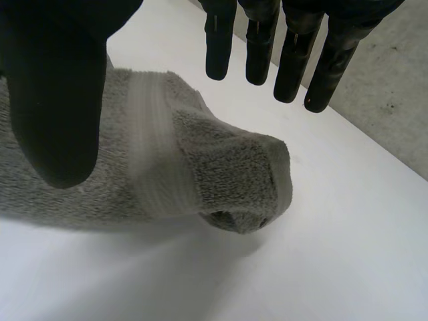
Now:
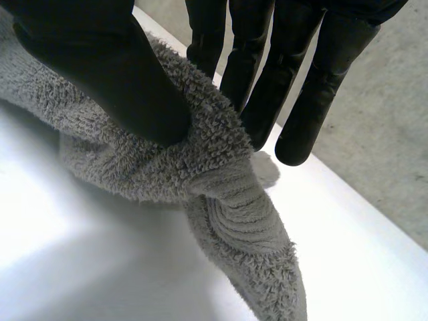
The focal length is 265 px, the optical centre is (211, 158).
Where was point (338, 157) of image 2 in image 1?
[399, 140]
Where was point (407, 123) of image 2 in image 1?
out of view
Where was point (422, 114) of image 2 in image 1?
out of view
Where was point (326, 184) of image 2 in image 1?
[386, 171]
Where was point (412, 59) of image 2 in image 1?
out of view
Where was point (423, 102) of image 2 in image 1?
out of view
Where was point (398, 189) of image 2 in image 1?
out of view
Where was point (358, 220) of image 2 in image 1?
[425, 210]
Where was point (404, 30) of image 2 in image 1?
out of view
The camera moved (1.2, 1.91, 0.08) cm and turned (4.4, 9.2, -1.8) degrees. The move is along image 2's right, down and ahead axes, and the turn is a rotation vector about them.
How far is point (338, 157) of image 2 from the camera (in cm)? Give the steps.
In image 1: (399, 140)
Lens distortion: small
With the camera's turn undone = (399, 140) rotated by (-4.4, -9.2, 1.8) degrees = (341, 166)
Shift in y = 166 - 157 = 9 px, too small to triangulate
Depth by eye ≈ 61.8 cm
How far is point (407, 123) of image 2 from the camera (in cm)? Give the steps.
In image 1: out of view, so can't triangulate
Depth by eye ≈ 53.7 cm
